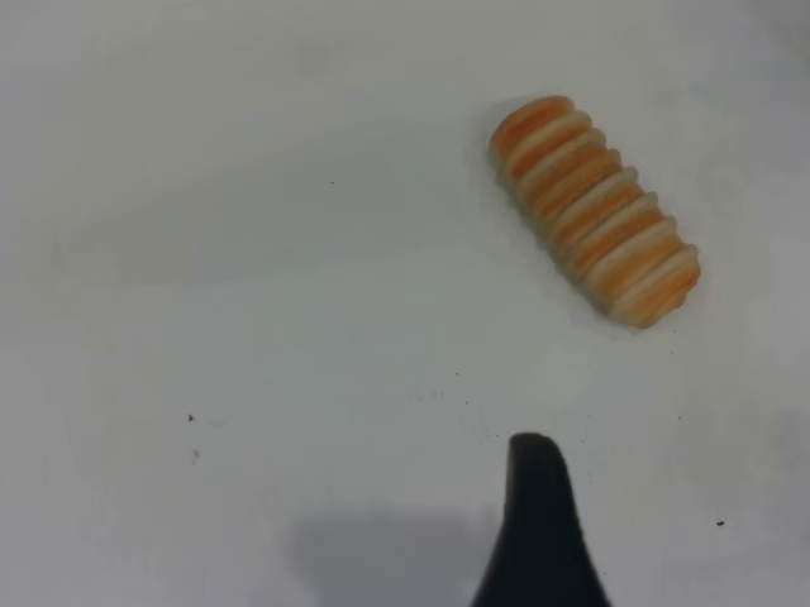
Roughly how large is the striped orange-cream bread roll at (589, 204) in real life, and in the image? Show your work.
Real size: about 14.6 cm
Endpoints: (516, 110), (671, 310)
Size in pixels = sqrt((671 - 516)^2 + (310 - 110)^2) = 253 px
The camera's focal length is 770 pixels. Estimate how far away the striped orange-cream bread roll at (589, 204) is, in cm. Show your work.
Depth = focal length * real size / size in pixels = 770 * 14.6 / 253 = 44.4 cm
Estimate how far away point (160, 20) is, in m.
0.510
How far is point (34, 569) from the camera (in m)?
0.421
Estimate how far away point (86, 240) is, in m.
0.471
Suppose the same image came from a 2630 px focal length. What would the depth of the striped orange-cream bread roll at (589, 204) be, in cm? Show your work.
Depth = focal length * real size / size in pixels = 2630 * 14.6 / 253 = 151.8 cm
